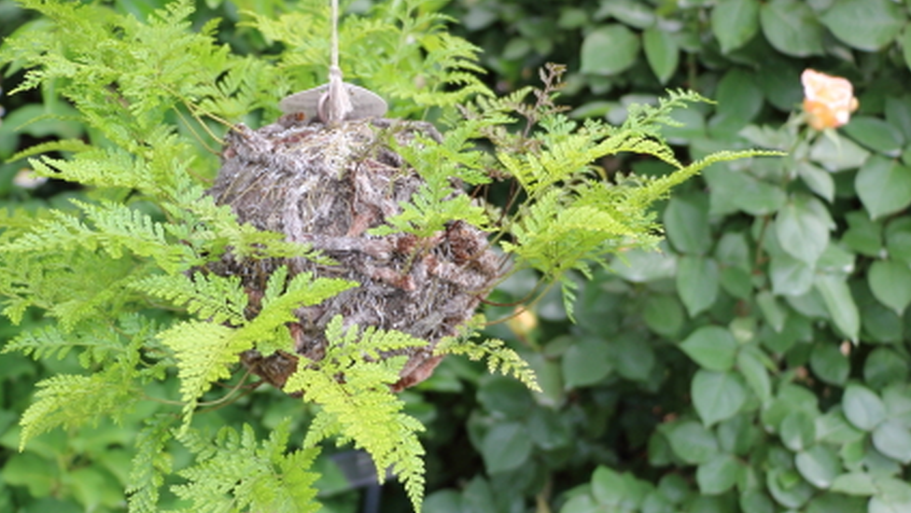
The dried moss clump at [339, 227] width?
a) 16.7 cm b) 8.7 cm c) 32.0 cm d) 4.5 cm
a

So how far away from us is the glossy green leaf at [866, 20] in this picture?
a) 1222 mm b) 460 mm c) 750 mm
a

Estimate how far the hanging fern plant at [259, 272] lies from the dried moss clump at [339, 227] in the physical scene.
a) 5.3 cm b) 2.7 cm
a

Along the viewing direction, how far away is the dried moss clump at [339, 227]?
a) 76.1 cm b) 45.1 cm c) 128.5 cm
a

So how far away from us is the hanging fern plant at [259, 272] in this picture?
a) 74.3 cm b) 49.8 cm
a

